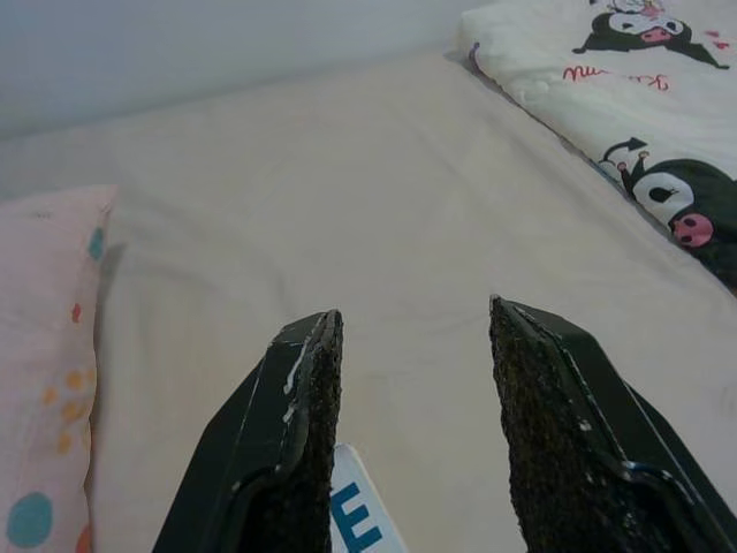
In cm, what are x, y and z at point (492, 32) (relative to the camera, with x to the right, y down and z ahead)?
(19.1, -40.7, 76.5)

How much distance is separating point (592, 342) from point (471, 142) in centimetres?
62.7

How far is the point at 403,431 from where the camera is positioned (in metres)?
0.382

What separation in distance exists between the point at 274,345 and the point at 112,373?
16.12 inches

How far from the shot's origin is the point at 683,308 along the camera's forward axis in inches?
18.12

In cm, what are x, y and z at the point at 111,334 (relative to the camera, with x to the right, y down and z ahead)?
(-25.6, 5.2, 45.0)

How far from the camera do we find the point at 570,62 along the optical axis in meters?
0.700

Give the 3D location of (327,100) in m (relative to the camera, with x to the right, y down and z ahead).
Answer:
(-0.080, -0.296, 0.771)

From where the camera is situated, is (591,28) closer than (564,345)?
No

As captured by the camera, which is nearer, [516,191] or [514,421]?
[514,421]

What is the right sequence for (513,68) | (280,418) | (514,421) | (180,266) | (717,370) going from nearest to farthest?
(280,418), (514,421), (717,370), (180,266), (513,68)

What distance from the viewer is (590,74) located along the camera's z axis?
67.1 centimetres

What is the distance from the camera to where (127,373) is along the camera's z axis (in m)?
0.421

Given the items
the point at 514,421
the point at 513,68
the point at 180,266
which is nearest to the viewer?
the point at 514,421

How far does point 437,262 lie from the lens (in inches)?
19.99

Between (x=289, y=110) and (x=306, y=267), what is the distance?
14.81 inches

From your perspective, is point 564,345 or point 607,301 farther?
point 607,301

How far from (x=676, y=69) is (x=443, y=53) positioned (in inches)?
14.72

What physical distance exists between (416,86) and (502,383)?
76.2 centimetres

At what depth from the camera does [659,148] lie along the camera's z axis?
0.550 meters

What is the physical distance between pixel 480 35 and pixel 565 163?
0.306m

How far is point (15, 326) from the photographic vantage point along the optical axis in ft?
1.054

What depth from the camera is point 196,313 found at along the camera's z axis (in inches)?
18.34
